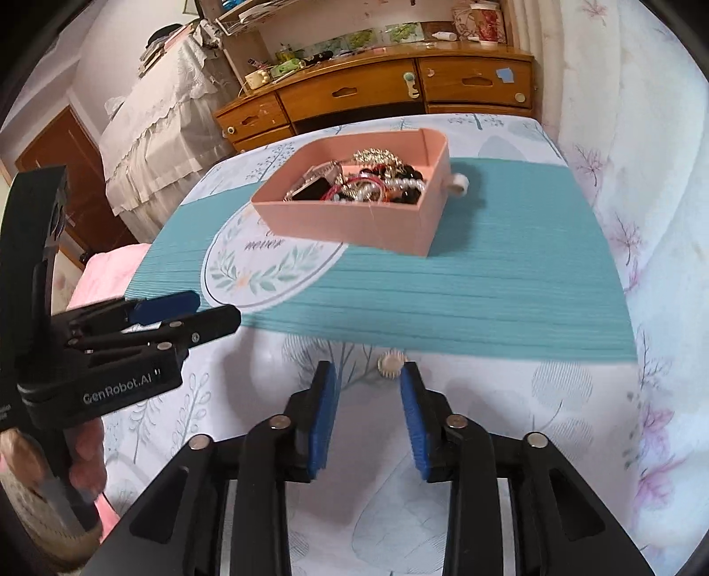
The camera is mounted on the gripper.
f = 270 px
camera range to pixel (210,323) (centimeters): 13.7
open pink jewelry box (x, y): (346,219)
